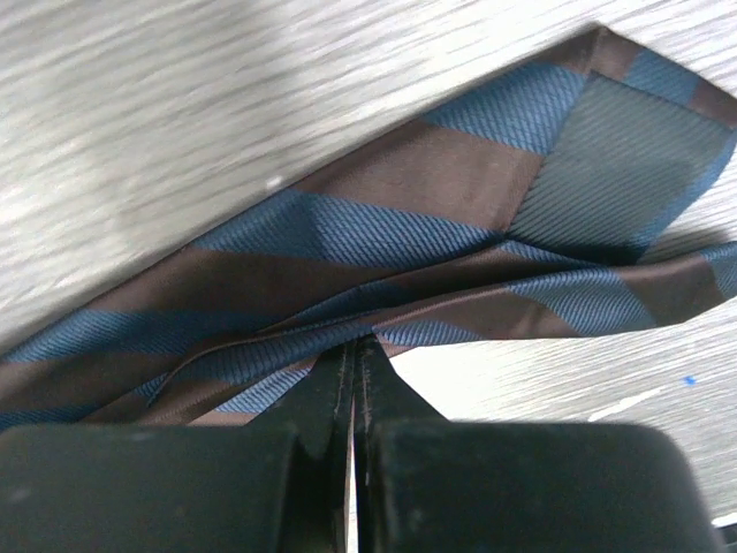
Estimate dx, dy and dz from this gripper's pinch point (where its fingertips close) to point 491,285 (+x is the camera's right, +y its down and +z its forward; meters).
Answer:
(0.039, -0.018, -0.009)

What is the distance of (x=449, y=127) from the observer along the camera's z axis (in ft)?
0.37

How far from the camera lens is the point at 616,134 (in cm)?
12.1

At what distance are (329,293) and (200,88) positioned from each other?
60 millimetres

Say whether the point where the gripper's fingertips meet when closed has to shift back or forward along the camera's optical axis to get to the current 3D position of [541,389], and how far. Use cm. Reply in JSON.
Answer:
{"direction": "forward", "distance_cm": 3.5}

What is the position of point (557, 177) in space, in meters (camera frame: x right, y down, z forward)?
(0.048, -0.025, 0.126)

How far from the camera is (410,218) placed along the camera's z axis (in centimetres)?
12.5

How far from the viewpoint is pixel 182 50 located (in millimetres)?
96

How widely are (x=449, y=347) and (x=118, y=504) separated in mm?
138

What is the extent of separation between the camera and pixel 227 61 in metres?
0.10

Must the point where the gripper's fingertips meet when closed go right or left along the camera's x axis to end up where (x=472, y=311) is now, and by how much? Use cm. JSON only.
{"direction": "right", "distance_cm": 3.4}

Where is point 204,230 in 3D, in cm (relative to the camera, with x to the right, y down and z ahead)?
(-4.0, -1.1, 12.1)

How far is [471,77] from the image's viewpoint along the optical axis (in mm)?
109

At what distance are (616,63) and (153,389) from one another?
0.15 meters

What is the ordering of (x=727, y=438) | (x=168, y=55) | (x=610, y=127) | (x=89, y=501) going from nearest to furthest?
(x=89, y=501) < (x=168, y=55) < (x=610, y=127) < (x=727, y=438)

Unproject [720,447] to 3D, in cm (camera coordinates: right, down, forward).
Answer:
(16.8, 8.2, 23.6)

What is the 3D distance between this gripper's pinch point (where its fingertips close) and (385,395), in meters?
0.06

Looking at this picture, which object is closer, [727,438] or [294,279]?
[294,279]

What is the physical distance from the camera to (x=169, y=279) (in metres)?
0.12

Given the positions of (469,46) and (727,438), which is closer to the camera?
(469,46)

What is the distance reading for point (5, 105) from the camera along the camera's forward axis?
0.10 m

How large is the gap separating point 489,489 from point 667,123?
0.398 ft

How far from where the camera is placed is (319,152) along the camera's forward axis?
113 mm

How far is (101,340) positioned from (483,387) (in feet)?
0.40

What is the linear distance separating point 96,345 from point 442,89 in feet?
0.36

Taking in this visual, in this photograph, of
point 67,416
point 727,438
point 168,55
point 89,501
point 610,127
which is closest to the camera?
point 89,501

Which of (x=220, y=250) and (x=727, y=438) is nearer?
(x=220, y=250)
